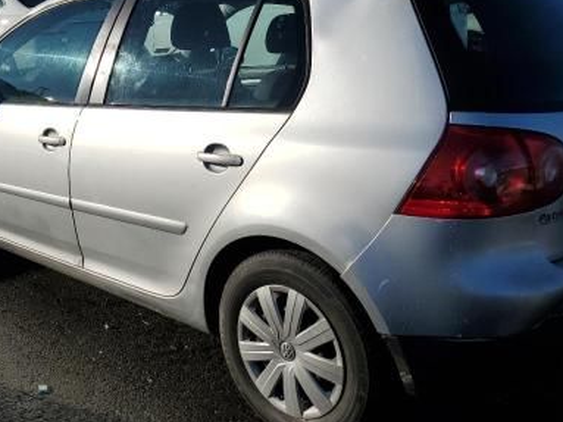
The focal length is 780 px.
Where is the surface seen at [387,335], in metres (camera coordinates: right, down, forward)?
(0.33, 0.39, 2.46)

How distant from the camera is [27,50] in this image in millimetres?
3865

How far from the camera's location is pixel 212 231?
283 cm

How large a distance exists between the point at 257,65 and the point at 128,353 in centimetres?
151

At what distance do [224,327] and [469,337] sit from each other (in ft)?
3.12

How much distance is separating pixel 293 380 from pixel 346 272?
532mm

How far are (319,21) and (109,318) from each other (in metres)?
1.99

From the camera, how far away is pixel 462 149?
2333 millimetres

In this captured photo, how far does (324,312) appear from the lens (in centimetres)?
257

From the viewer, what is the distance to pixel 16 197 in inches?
148

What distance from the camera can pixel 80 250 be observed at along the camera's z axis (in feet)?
11.6

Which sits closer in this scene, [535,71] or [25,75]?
[535,71]

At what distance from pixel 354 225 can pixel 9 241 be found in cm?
225

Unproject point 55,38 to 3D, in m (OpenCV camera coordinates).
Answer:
(-1.11, -0.85, 3.74)

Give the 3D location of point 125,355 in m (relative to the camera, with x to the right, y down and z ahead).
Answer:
(-0.71, 0.66, 3.54)

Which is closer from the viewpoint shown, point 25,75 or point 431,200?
point 431,200

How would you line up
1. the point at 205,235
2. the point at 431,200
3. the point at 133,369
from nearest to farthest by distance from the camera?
the point at 431,200, the point at 205,235, the point at 133,369

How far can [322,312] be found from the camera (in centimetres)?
258

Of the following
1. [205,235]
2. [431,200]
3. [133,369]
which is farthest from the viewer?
[133,369]

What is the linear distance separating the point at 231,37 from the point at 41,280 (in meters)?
2.11

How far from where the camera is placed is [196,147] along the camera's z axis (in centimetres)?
286

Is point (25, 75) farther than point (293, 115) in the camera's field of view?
Yes

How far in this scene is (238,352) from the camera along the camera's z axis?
9.57ft
